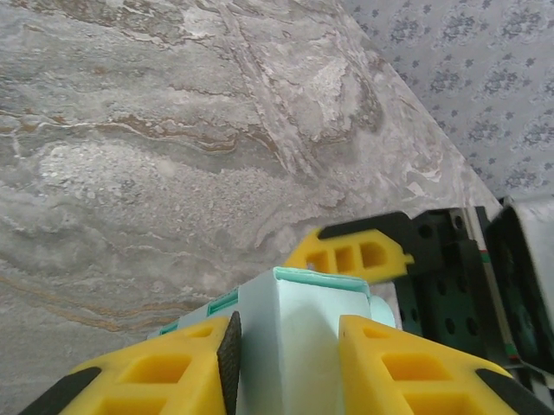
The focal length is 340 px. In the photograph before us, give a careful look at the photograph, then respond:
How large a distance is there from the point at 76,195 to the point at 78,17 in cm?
13.0

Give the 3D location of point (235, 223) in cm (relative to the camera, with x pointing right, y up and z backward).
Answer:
(-3.0, -1.0, -22.0)

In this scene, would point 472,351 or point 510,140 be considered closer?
point 472,351

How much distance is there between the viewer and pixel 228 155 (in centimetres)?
24.4

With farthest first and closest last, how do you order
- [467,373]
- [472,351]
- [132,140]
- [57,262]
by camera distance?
[132,140] → [57,262] → [472,351] → [467,373]

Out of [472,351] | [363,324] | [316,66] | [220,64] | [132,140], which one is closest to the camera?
[363,324]

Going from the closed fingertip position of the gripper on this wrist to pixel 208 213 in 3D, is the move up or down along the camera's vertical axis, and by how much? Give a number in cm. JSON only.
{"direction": "up", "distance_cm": 3.1}

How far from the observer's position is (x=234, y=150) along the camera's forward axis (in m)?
0.250

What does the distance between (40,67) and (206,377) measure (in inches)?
8.02

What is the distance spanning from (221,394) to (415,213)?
13.77 inches

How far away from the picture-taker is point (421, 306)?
0.162 metres

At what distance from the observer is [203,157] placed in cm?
22.9

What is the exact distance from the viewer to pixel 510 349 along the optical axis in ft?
0.401

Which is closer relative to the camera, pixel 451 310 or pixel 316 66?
pixel 451 310

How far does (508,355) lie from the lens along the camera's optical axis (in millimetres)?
122

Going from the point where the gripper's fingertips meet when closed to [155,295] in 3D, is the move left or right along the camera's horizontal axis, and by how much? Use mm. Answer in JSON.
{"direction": "left", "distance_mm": 64}

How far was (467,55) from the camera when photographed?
0.549 m

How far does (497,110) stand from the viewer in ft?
1.862

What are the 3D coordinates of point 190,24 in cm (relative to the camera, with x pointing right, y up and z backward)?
(-7.6, 15.5, -28.5)

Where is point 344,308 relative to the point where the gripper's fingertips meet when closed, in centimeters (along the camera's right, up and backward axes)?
(1.7, 0.7, -0.3)

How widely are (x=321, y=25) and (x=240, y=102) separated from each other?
0.844 ft

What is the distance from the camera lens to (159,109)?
0.735ft

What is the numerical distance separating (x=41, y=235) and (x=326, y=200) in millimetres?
203

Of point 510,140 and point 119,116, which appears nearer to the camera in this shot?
point 119,116

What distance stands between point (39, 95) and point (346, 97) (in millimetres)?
314

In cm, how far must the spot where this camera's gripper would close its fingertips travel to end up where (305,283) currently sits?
1.5

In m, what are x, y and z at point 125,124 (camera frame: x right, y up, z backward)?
(-0.094, 0.050, -0.203)
